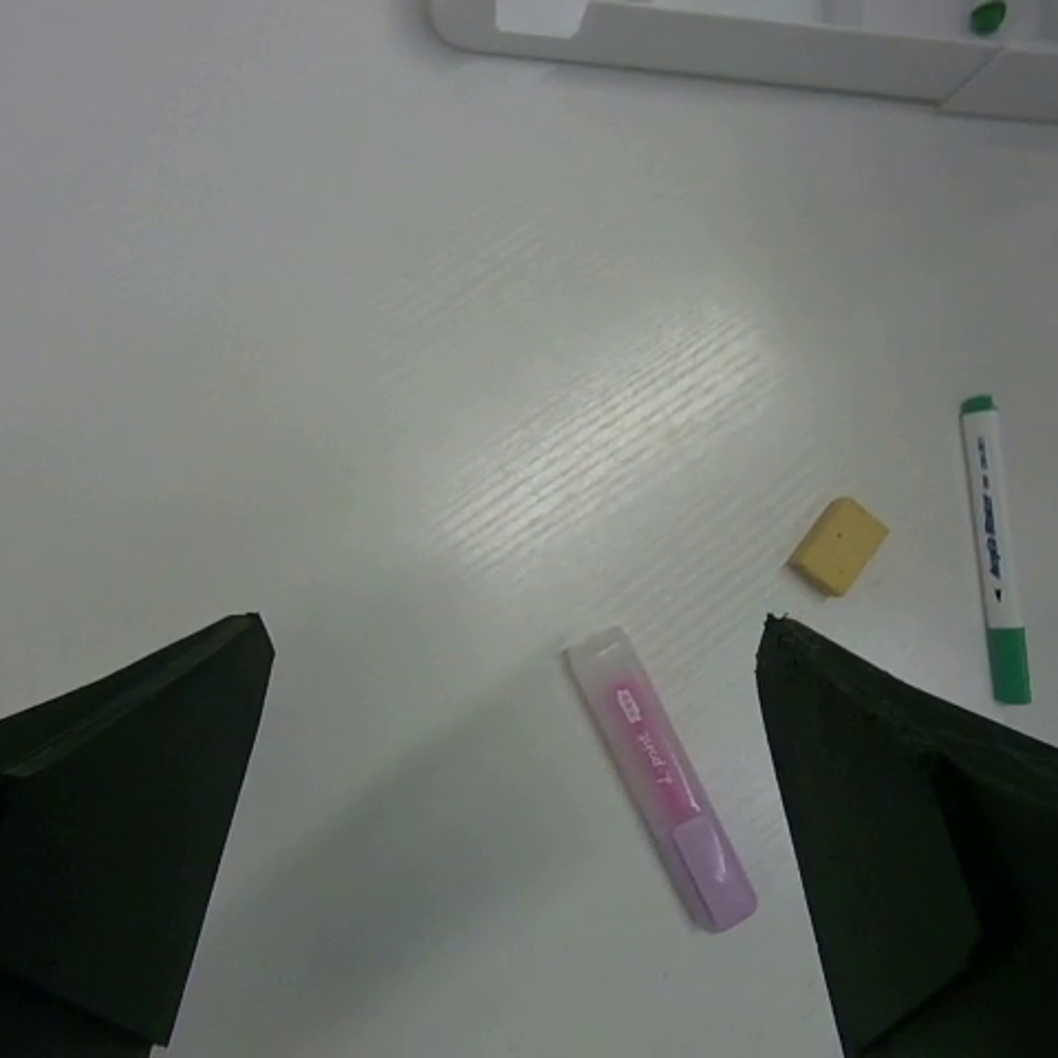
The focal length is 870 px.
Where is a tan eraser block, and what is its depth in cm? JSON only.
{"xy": [836, 549], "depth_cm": 32.4}
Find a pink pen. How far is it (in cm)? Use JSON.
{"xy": [631, 717], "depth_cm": 31.3}
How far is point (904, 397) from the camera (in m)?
0.343
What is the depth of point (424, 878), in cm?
30.9
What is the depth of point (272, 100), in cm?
31.9
